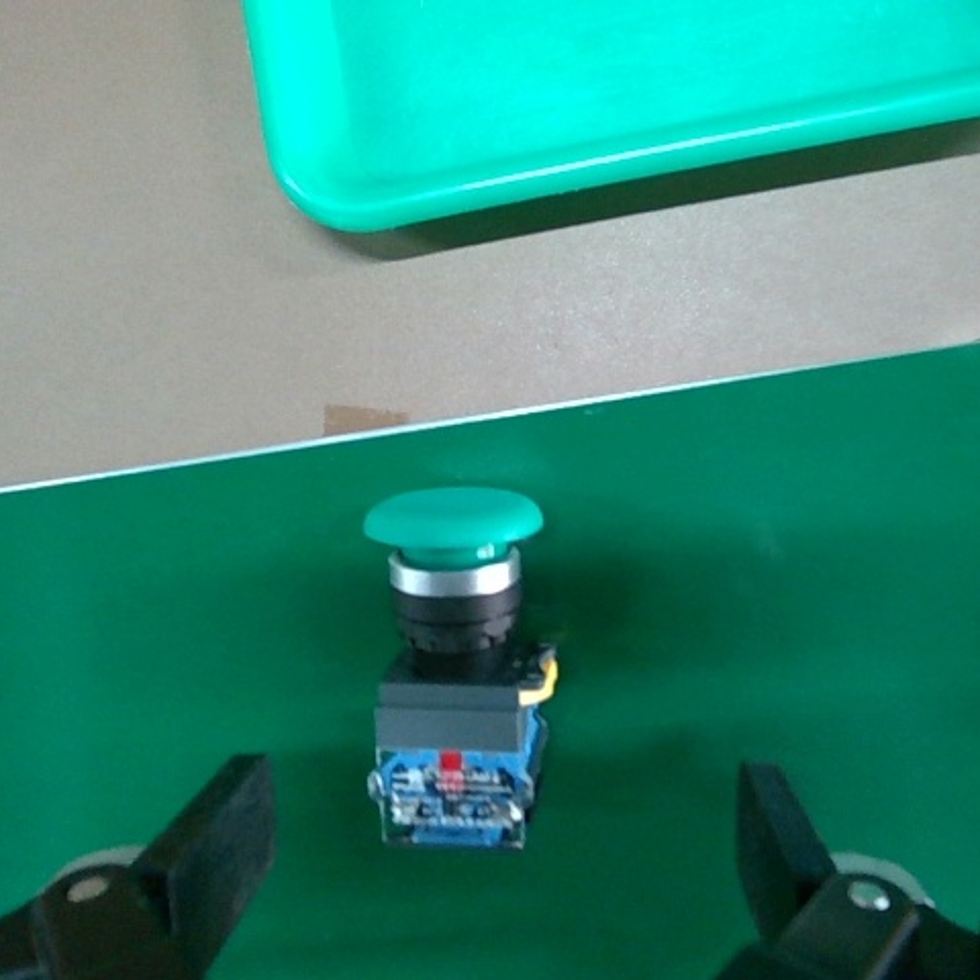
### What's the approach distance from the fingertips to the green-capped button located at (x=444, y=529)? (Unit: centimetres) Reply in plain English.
The forward distance from the fingertips along the tool axis to the green-capped button located at (x=444, y=529) is 2.1 centimetres.

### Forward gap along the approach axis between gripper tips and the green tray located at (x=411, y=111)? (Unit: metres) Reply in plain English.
The fingertips would come level with the green tray located at (x=411, y=111) after a forward move of 0.115 metres.

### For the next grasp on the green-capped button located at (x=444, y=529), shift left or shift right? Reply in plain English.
To line up with the green-capped button located at (x=444, y=529), the gripper must shift left.

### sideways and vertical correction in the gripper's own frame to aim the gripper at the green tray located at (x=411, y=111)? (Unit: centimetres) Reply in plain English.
The in-plane displacement from the gripper axis to the green tray located at (x=411, y=111) amounts to 3.8 centimetres to the left and 17.3 centimetres up.

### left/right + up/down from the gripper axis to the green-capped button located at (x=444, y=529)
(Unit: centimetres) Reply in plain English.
Aligning the claw with the green-capped button located at (x=444, y=529) in the gripper's own frame takes 1.6 centimetres to the left and 5.0 centimetres up.

